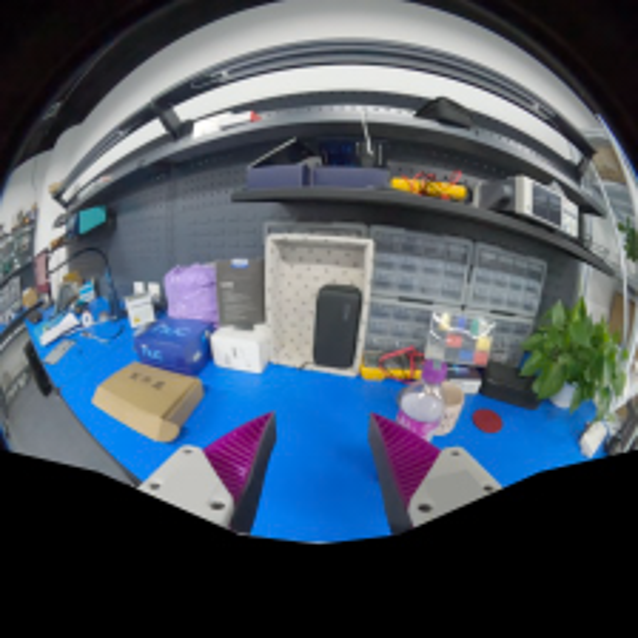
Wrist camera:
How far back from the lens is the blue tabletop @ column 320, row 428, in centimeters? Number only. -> 47.1
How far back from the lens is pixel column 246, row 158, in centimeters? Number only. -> 72.4
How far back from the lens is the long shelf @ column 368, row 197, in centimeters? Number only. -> 44.2
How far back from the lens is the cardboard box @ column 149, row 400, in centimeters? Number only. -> 39.7
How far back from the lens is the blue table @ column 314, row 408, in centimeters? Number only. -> 52.7
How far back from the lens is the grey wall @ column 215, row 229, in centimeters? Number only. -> 85.5
